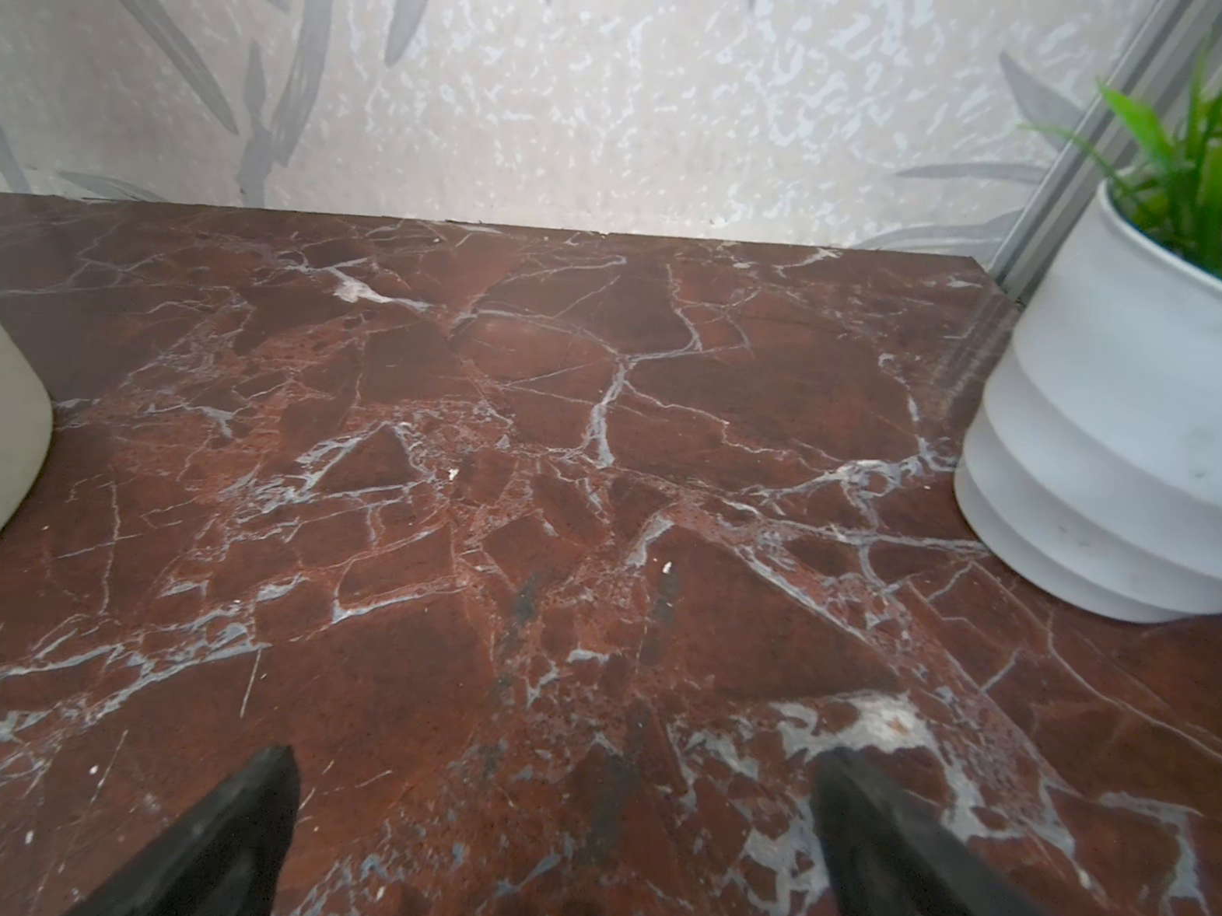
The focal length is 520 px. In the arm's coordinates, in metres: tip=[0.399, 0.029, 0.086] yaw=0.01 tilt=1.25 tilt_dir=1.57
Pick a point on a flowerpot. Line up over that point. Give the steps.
Flowerpot: at (1134, 480)
Spot straight below the gripper: (543, 862)
Gap right in the picture ≈ 0.180 m
Gap up in the picture ≈ 0.081 m
Picture right, in the arm's axes = (cos(yaw), sin(yaw)) = (cos(0.01), sin(0.01)) = (1.000, 0.010)
Picture up, in the arm's axes = (-sin(yaw), cos(yaw)) = (-0.010, 1.000)
Move = gap right × picture right + gap up × picture up = 0.180 × (1.000, 0.010) + 0.081 × (-0.010, 1.000) = (0.179, 0.083) m
New position = tip + move = (0.399, 0.029) + (0.179, 0.083) = (0.578, 0.112) m
Distance to move = √(0.179² + 0.083²) = 0.197 m
Already lined up (within 0.02 m)? 0.197 ≥ 0.02, so no
